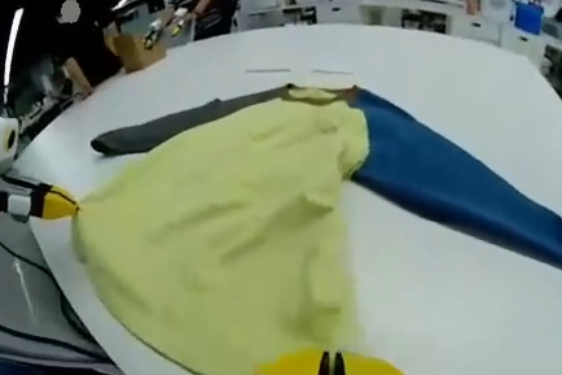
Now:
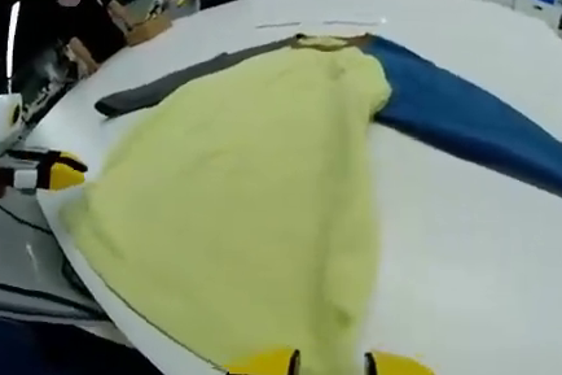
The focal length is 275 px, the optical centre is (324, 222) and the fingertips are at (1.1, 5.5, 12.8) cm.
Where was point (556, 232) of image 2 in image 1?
[515, 289]
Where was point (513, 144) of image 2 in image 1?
[481, 205]
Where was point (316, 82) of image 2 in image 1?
[303, 138]
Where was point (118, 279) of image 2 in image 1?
[116, 304]
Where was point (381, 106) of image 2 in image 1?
[360, 165]
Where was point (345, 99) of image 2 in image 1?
[328, 157]
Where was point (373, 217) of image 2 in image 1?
[351, 272]
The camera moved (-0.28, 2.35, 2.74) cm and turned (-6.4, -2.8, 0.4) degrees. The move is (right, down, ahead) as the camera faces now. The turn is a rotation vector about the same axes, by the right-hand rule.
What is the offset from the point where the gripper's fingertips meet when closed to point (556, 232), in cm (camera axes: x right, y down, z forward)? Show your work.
Same point in image 1: (515, 289)
Lens distortion: too large to triangulate
Depth by eye ~ 14.6 cm
Right of the camera ~ 16.7 cm
Down from the camera ~ 0.7 cm
From the fingertips = (right, down, depth) - fingertips = (16.7, 0.7, 14.6) - (1.1, 5.5, 12.8) = (15.6, -4.8, 1.8) cm
Would the fingertips close on that exact spot? no
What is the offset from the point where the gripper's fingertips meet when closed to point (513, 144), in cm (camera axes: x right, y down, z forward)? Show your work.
Same point in image 1: (481, 205)
Lens distortion: too large to triangulate
Depth by eye ~ 18.7 cm
Right of the camera ~ 16.1 cm
Down from the camera ~ -6.7 cm
From the fingertips = (right, down, depth) - fingertips = (16.1, -6.7, 18.7) - (1.1, 5.5, 12.8) = (15.0, -12.2, 5.9) cm
Would the fingertips close on that exact spot? no
